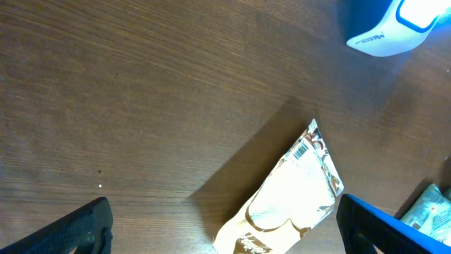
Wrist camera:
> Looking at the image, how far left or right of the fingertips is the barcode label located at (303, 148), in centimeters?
10.9 centimeters to the right.
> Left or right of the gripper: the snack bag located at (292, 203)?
Right.
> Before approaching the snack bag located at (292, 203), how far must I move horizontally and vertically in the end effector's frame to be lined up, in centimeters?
9.3 centimeters to the right and 16.6 centimeters down.
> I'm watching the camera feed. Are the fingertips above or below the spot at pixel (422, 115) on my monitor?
Below.
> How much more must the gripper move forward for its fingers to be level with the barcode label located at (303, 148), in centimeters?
20.5 centimeters.
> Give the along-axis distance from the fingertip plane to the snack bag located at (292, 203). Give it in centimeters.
17.1 centimeters.
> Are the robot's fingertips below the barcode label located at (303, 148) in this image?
Yes.
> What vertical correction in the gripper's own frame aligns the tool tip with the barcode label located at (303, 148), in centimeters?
9.6 centimeters down.
